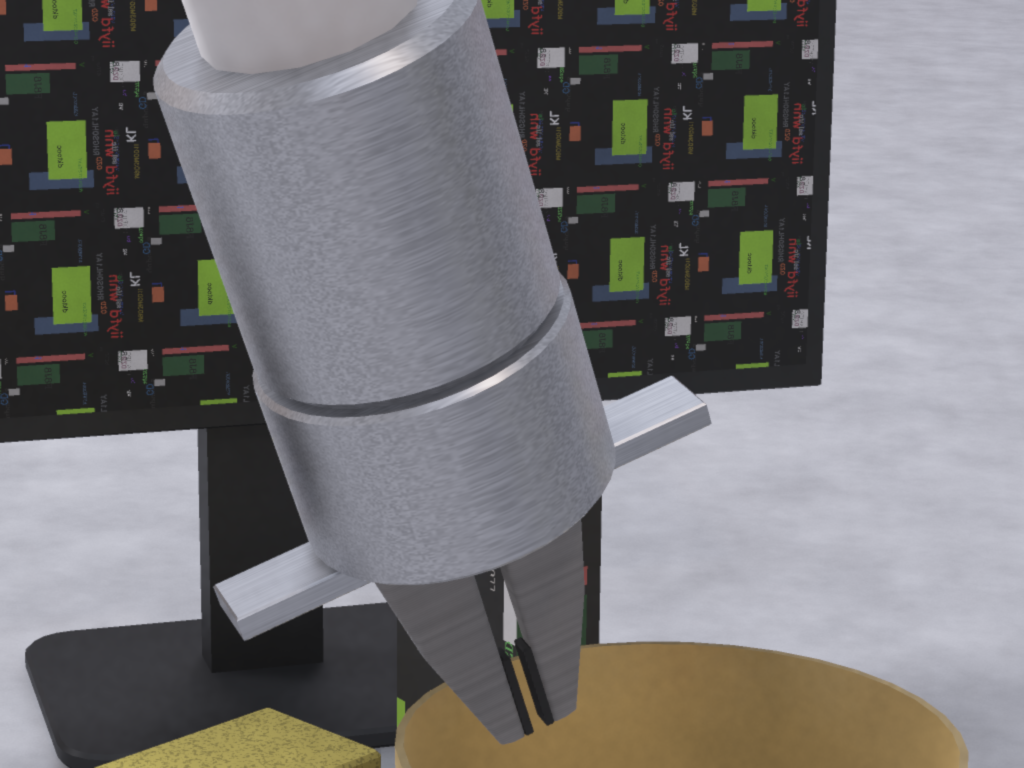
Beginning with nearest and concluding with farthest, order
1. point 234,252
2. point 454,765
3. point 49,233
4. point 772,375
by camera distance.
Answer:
point 234,252, point 454,765, point 49,233, point 772,375

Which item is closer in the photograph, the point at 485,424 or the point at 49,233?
the point at 485,424

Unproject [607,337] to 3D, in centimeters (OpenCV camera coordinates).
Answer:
(4.6, -2.2, 130.8)

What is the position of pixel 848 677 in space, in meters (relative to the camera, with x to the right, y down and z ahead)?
(0.126, 0.110, 1.018)

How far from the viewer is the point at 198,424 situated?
1260 mm

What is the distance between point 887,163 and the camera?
8.981ft

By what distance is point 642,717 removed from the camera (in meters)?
1.050

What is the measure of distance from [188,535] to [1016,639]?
1.542ft

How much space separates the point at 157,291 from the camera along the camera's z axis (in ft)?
4.062

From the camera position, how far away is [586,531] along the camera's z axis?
1.058 meters

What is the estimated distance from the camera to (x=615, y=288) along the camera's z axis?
1.303 metres

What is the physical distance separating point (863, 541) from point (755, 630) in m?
0.167

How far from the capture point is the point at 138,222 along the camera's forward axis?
1228 millimetres

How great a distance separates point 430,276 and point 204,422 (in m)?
0.747

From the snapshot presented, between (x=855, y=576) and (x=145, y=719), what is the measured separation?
0.431 m

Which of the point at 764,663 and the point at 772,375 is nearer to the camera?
the point at 764,663

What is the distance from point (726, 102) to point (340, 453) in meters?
0.777

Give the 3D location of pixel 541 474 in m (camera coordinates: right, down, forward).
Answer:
(0.006, 0.018, 0.553)

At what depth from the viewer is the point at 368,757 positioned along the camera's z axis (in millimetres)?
1126

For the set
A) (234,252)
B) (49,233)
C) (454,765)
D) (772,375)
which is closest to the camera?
(234,252)

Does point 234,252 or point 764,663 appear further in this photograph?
point 764,663

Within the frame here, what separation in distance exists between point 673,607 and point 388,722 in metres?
0.237

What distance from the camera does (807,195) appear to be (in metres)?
1.320
